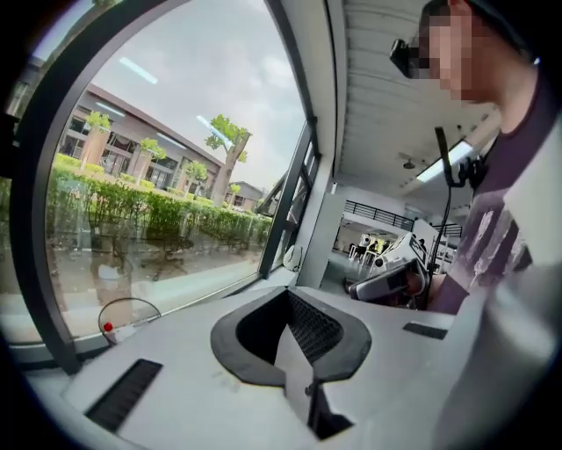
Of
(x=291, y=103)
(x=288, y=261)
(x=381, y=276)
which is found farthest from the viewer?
(x=288, y=261)

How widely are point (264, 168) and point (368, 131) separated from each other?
153.1 cm

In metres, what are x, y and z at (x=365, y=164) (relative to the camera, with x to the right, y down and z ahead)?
(1.443, -1.014, 2.000)

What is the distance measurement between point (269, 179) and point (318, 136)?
1.094 meters

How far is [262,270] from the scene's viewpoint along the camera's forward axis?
1256mm

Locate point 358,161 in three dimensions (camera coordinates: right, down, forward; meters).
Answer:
(1.307, -1.066, 2.004)

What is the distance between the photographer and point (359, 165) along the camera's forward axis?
209.1 centimetres

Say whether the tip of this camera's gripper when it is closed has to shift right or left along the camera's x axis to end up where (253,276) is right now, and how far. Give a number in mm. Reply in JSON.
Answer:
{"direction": "left", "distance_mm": 283}

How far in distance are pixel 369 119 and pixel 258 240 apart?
74.75 inches

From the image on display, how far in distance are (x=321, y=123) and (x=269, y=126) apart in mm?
849

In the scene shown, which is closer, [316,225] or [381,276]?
[381,276]

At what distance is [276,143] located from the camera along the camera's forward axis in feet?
3.335

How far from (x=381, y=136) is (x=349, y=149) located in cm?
56.7

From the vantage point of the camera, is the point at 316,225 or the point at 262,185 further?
the point at 316,225

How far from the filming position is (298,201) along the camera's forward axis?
1.676 m

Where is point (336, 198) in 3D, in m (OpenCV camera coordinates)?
(0.778, -0.356, 1.839)

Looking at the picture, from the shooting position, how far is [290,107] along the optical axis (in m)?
0.989

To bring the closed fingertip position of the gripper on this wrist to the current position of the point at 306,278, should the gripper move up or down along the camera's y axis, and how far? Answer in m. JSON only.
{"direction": "down", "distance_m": 0.754}

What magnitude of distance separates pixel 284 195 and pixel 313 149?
1.008 m

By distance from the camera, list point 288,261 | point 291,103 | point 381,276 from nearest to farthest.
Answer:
point 381,276 < point 291,103 < point 288,261

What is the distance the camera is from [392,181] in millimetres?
2044

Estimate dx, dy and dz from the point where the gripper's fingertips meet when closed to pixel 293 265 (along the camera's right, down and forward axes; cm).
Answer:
(12.7, 51.0, 156.1)

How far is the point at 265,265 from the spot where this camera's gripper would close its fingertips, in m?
1.219

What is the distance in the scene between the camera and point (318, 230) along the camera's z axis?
187.0cm

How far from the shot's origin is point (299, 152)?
1.256m

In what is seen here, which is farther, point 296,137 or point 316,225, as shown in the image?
point 316,225

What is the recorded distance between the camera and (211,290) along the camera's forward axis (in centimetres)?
75.4
